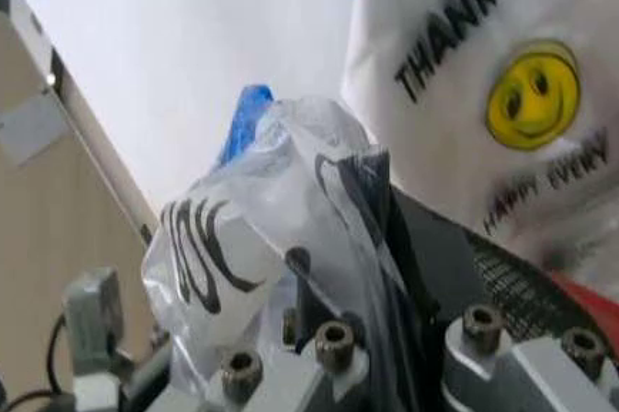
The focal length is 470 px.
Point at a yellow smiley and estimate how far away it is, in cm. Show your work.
Position in the image: (534, 99)
Edges: (511, 146), (562, 44)
Size in pixels = √((562 - 511)² + (146 - 44)²) = 114 px
Real size ≈ 9.5 cm
Depth = focal length · real size / size in pixels = 470 · 9.5 / 114 = 39.2 cm
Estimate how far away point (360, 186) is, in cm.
12.5
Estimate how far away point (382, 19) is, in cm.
42.6
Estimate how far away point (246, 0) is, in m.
0.60
